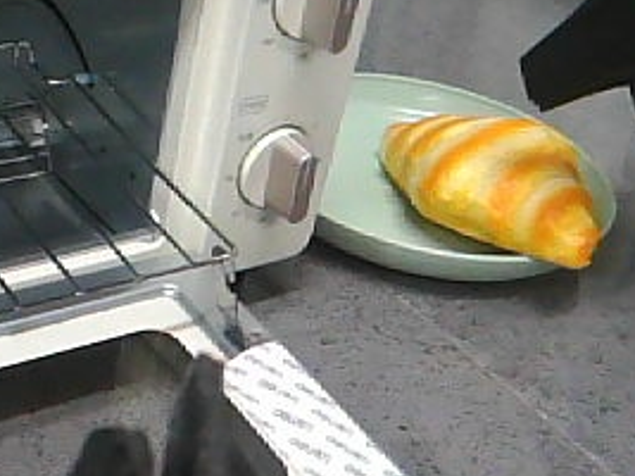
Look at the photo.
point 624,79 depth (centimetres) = 48.9
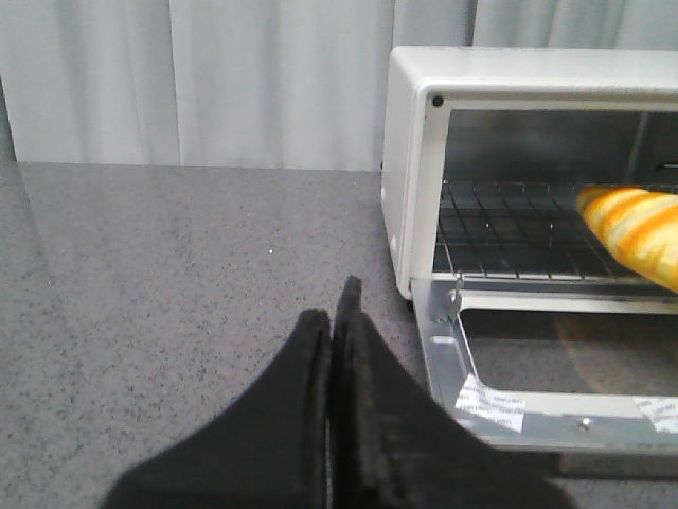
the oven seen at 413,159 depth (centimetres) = 37.5
